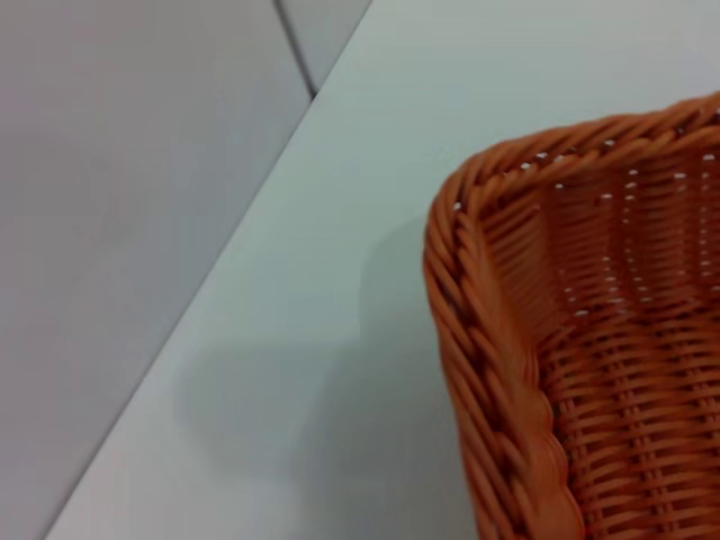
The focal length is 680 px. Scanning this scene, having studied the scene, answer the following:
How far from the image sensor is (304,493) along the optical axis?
274 millimetres

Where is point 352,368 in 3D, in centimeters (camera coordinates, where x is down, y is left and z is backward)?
(4.1, 0.0, -29.0)

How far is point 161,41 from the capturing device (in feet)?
0.787

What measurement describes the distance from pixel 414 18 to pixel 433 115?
5.6 centimetres

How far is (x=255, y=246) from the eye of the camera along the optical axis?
322 millimetres

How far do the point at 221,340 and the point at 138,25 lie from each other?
0.138m

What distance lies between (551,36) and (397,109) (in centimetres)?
8.7

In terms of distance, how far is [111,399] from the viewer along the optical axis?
293mm

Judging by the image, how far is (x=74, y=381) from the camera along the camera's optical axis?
267mm

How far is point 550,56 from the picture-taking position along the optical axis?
34.1 cm

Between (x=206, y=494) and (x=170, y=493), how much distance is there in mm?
16

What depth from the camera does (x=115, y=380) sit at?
0.290 meters

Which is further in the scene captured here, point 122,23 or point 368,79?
point 368,79

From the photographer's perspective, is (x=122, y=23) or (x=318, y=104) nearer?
(x=122, y=23)

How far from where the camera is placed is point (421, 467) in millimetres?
268

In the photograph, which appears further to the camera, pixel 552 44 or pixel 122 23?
pixel 552 44

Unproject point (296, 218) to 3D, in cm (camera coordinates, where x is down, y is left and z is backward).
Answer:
(-2.6, 2.6, -32.2)

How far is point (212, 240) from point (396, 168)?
0.093m

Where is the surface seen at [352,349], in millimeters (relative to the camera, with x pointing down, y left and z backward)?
(33, 0, -293)

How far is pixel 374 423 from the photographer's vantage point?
0.915ft

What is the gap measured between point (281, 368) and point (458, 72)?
0.171 meters
